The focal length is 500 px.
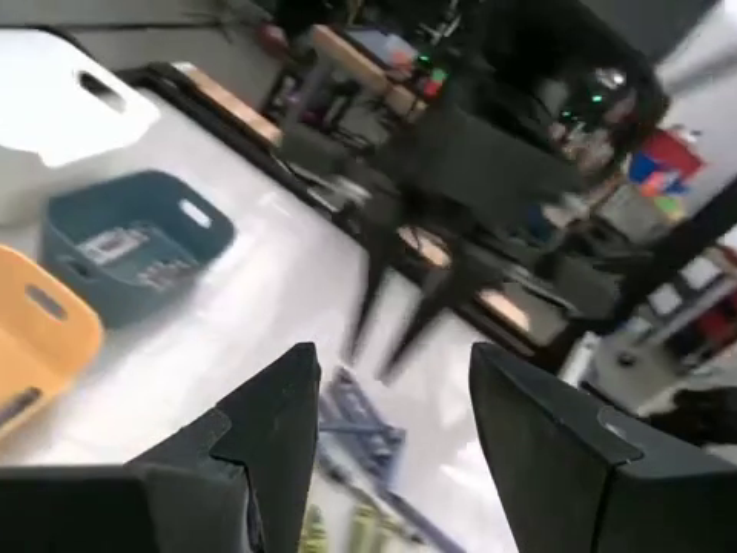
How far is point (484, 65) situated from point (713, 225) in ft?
1.766

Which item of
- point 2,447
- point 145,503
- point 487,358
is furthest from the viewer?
point 2,447

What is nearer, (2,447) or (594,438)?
(594,438)

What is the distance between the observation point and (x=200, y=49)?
3.269m

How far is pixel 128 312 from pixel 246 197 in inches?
12.38

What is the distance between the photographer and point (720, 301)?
3.769 meters

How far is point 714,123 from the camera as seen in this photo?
4.365 metres

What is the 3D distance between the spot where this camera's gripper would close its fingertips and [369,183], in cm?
16.1

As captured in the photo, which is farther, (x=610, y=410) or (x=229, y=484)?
(x=610, y=410)

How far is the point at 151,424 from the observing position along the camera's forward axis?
1.122ft

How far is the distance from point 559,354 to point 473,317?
0.138 meters

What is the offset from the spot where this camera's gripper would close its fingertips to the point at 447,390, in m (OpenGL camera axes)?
(0.089, -0.118, -0.495)

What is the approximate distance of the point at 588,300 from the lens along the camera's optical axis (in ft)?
0.833

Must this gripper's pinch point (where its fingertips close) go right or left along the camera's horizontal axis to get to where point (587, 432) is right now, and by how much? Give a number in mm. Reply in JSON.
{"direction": "right", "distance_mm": 24}

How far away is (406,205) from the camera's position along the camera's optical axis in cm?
25.3

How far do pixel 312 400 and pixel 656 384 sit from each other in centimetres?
417.2

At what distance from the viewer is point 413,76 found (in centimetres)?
211.0

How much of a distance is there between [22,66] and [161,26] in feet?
10.713

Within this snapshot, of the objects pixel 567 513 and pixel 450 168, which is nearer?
pixel 567 513

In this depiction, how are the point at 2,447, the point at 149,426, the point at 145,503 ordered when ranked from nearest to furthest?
1. the point at 145,503
2. the point at 2,447
3. the point at 149,426

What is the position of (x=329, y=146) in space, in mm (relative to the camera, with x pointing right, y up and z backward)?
(-20, 65, -250)

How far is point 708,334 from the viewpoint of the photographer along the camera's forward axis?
12.445 ft

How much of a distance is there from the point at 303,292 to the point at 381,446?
0.199 metres

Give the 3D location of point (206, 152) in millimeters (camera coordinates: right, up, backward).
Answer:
(-225, 171, -679)

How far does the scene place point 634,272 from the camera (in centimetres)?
68.2

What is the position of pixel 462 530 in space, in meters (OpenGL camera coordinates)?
(0.085, -0.230, -0.449)

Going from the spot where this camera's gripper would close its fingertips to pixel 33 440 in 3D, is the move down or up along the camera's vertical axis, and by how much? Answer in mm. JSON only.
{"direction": "down", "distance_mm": 78}
